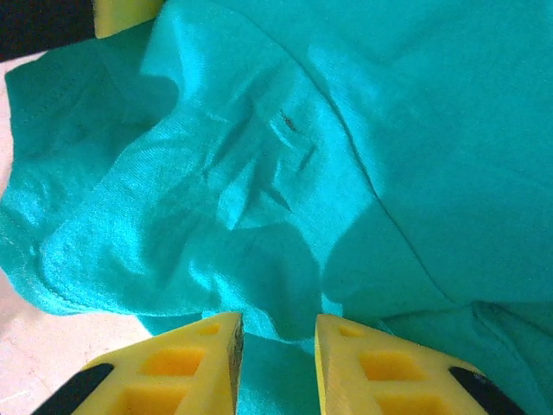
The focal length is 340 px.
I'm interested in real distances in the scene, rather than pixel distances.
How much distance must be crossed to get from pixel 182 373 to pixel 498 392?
0.199 feet

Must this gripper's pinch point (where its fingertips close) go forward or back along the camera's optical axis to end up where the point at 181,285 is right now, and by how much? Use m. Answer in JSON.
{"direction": "forward", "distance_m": 0.029}

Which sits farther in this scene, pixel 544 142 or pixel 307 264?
pixel 307 264

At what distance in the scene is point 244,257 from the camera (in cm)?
11.6

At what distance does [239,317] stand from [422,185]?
0.204ft

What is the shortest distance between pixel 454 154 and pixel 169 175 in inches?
3.69

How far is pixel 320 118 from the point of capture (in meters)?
0.111

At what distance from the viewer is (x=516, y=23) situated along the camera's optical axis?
0.087 m

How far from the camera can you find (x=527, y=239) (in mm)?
83

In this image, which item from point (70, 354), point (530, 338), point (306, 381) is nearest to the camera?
point (530, 338)

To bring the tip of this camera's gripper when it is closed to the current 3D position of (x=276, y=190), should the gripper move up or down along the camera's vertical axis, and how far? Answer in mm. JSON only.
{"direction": "up", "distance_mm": 39}

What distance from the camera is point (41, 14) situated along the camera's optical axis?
8.7 centimetres

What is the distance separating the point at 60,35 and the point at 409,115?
0.097 m

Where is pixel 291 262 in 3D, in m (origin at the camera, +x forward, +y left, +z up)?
(0.112, -0.006, -0.018)

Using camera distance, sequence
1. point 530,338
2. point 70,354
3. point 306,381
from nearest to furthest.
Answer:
point 530,338
point 306,381
point 70,354

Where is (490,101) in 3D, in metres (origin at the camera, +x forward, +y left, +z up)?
(0.090, -0.058, 0.028)

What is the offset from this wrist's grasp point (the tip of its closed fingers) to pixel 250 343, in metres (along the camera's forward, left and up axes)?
(0.019, 0.010, -0.012)

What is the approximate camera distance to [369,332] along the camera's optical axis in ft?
0.255

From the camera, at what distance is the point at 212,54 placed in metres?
0.125

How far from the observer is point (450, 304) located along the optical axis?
3.54 inches

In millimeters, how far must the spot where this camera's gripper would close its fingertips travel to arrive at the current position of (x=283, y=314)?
16

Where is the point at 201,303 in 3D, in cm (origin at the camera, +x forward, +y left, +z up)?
(11.9, 2.6, -3.4)

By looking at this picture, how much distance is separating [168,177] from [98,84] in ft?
0.245

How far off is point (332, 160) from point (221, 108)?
0.046 metres

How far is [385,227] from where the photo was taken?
0.100m

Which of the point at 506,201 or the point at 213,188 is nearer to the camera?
the point at 506,201

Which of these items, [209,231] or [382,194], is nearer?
[382,194]
